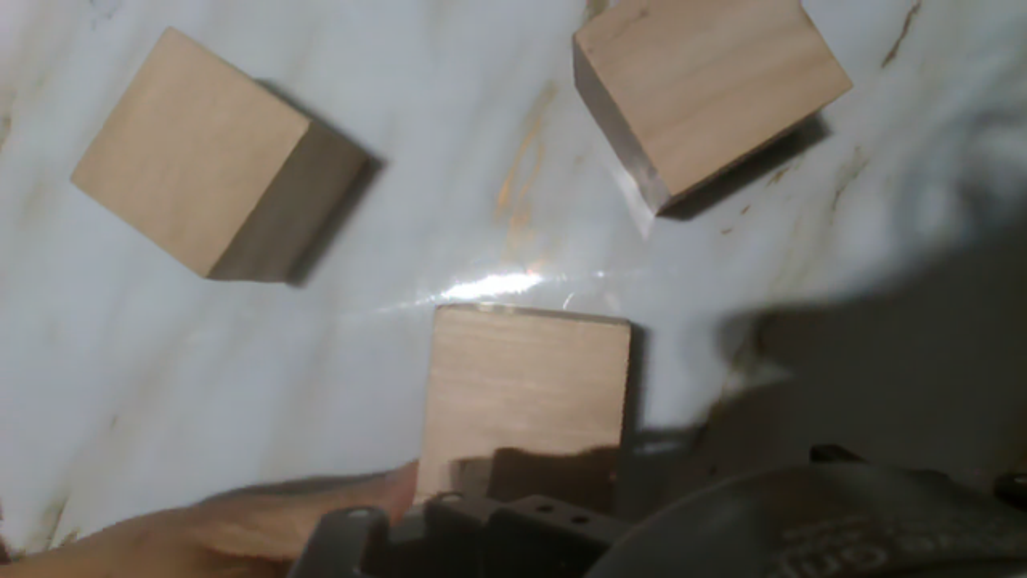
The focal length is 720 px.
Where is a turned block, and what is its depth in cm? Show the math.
Position in the image: (530, 366)
Endpoints: (427, 400), (621, 420)
Apparent size = √((621 − 427)² + (420 − 400)²) = 195 px
Physical size ≈ 5.9 cm
Depth = focal length × physical size / apparent size = 720 × 5.9 / 195 = 21.8 cm
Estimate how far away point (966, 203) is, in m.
0.27
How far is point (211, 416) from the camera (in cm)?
28.9
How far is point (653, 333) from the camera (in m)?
0.28
